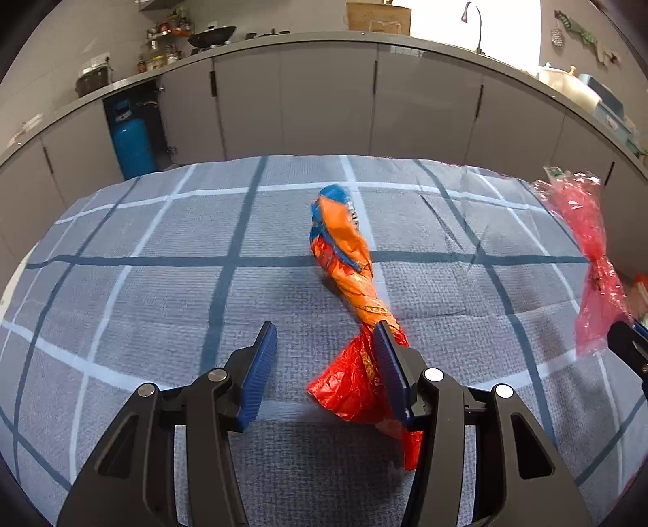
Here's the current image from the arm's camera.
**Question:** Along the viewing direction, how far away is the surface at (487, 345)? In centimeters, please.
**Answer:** 12.9 cm

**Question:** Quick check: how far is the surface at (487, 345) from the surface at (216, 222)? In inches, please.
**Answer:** 9.3 in

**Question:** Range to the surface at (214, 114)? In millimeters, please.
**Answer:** 1066 mm

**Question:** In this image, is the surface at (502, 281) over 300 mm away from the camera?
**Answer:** no

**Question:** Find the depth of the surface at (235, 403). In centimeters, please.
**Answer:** 6.7 cm

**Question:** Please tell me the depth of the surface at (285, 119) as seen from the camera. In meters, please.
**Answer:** 1.016 m

